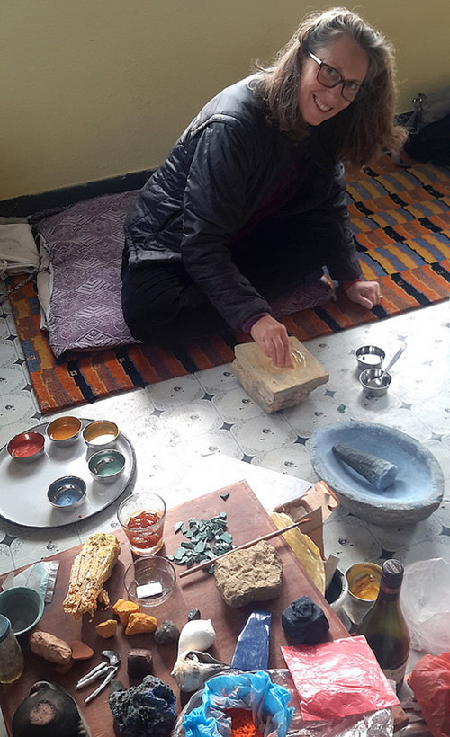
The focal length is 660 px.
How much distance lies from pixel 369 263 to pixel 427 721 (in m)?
1.70

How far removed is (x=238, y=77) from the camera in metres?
2.84

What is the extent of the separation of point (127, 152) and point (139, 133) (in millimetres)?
96

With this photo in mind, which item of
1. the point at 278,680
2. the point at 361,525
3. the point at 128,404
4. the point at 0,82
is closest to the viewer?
the point at 278,680

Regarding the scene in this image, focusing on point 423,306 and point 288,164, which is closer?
point 288,164

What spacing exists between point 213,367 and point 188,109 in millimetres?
1337

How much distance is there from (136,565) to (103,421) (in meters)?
0.67

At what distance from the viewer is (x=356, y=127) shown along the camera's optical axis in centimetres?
184

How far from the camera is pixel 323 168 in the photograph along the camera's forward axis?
6.37 ft

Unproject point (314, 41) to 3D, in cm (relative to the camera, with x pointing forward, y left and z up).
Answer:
(163, -22, 81)

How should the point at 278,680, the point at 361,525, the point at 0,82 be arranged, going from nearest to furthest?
the point at 278,680
the point at 361,525
the point at 0,82

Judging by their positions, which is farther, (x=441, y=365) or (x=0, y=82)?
(x=0, y=82)

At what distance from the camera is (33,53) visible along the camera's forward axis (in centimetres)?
244

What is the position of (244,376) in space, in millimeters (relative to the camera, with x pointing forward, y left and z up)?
(1987, -58, -23)

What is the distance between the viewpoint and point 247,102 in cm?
179

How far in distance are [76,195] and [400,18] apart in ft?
5.48

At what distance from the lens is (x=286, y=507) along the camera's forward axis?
1.45 m

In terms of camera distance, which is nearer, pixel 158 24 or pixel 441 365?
pixel 441 365

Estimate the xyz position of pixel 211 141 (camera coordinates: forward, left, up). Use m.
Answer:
(1.79, 0.04, 0.62)

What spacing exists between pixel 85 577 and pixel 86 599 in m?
0.04

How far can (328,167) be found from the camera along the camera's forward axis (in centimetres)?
194

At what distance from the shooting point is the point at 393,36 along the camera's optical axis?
3047mm

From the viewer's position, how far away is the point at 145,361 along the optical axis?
6.97ft
